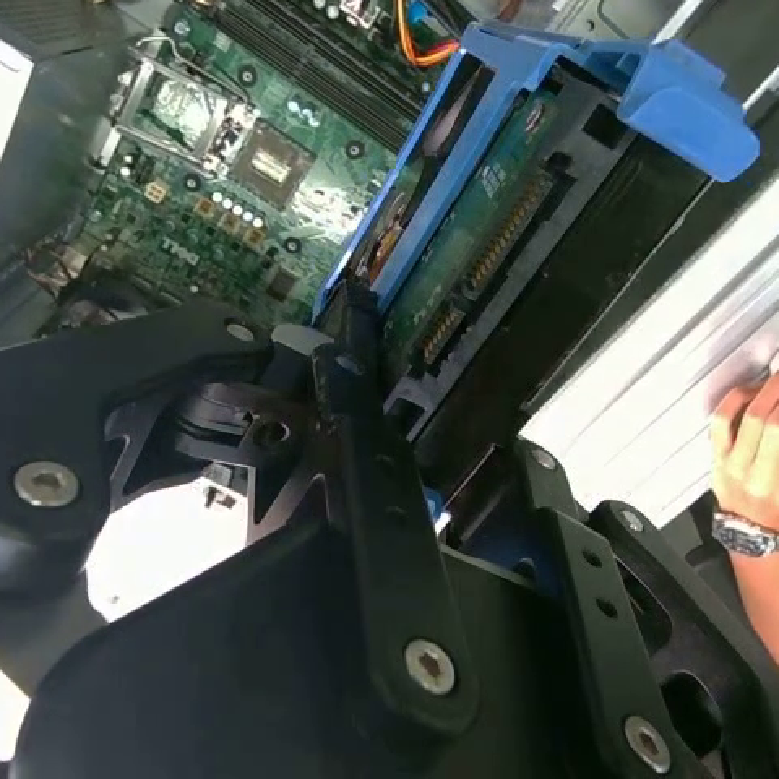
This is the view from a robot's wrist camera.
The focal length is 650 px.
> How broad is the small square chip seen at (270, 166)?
0.039 meters
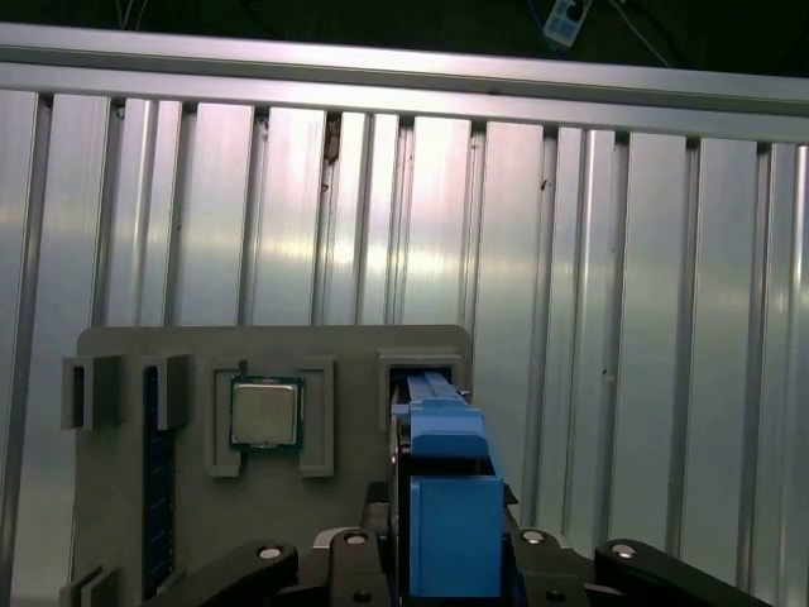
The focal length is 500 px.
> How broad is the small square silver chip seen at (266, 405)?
0.033 meters
